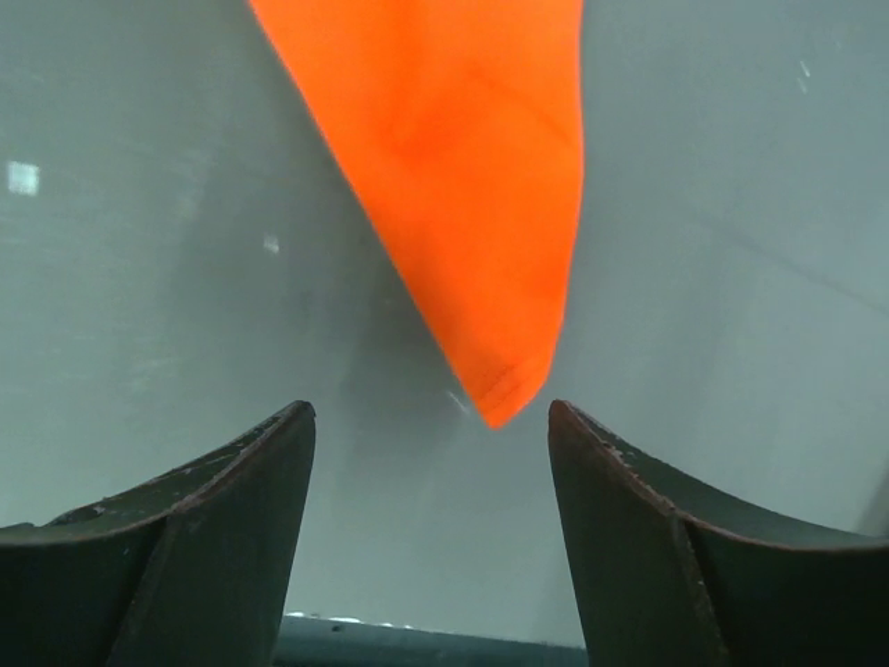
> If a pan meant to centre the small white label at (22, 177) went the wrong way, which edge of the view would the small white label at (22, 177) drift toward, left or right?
Left
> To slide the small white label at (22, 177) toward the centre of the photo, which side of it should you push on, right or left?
Left
